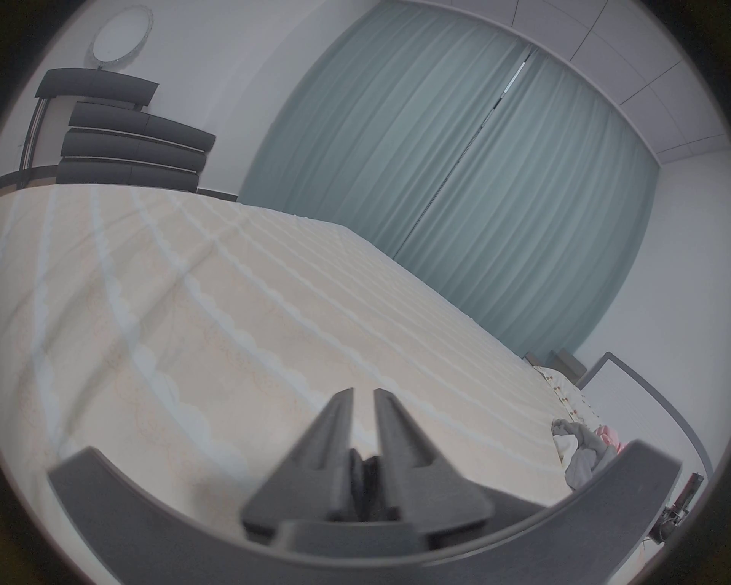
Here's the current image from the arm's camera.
**Tell me whether the spot at x=515, y=193 is closer to the camera than the spot at x=501, y=389. Yes or no?**
No

**The spot at x=522, y=415 — depth?**
329 mm

**What distance separates the spot at x=258, y=295 from the spot at x=468, y=152?**
1522 mm

**distance from camera to the spot at x=258, y=295?**
213 mm

**How far back from the lens is the spot at x=460, y=211?**
1177 mm

**What's the depth to the spot at x=468, y=152?**
1073 mm

**Checking: how far is the spot at x=403, y=146 from my camera right now?**
1196 mm

